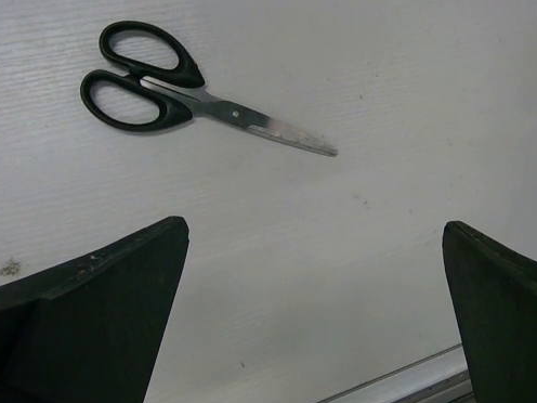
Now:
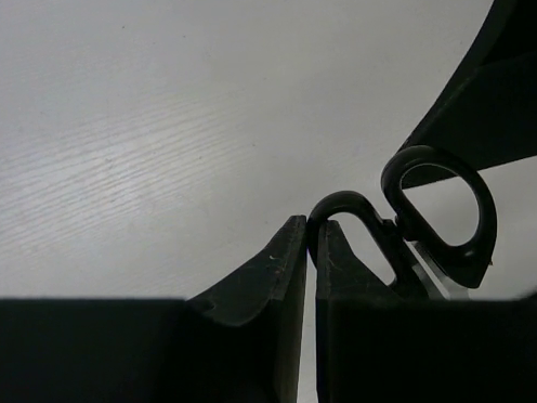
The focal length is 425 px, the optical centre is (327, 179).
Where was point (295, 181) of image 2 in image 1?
[365, 43]
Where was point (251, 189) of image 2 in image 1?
[319, 39]
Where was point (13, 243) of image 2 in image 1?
[35, 32]
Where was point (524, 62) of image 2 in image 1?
moved
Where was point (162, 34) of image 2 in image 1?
out of view
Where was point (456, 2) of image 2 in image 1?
out of view
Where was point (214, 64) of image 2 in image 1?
out of view
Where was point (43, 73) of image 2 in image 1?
out of view
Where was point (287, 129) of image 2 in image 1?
out of view
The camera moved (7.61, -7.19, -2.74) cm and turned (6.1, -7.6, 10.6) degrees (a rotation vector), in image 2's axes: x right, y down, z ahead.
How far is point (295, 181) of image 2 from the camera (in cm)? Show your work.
Same point in image 1: (365, 43)
Lens distortion: small
Without the rotation = (365, 43) rotated by (-6.1, 7.6, -10.6) degrees = (399, 80)
Shift in x = 399 - 295 = 104 px
Pixels from centre = 399 - 327 = 72 px
Depth = (focal length * move right - pixels from centre * move ahead) / shift = (425 * 7.61 - 72 * (-2.74)) / 104 = (3234.25 - (-197.28)) / 104 = 3431.53 / 104 = 33.0 cm
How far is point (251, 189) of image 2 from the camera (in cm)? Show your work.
Same point in image 1: (319, 39)
Lens distortion: small
Without the rotation = (319, 39) rotated by (-6.1, 7.6, -10.6) degrees = (354, 86)
Shift in x = 354 - 251 = 103 px
Pixels from centre = 354 - 327 = 27 px
Depth = (focal length * move right - pixels from centre * move ahead) / shift = (425 * 7.61 - 27 * (-2.74)) / 103 = (3234.25 - (-73.98)) / 103 = 3308.23 / 103 = 32.1 cm
